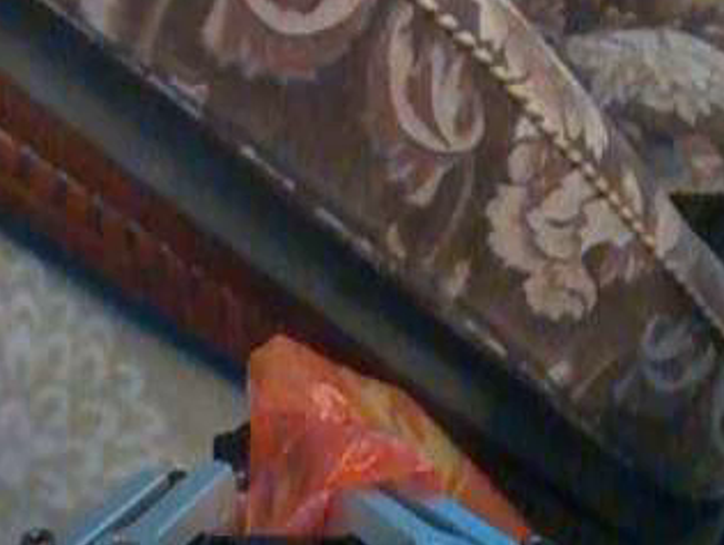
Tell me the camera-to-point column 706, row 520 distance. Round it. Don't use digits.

One hundred thirty-one centimetres.

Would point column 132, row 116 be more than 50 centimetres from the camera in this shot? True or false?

True.

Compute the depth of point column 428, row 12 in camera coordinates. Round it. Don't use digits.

Sixty-four centimetres.

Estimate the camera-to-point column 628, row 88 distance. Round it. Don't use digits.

One hundred twenty-six centimetres.

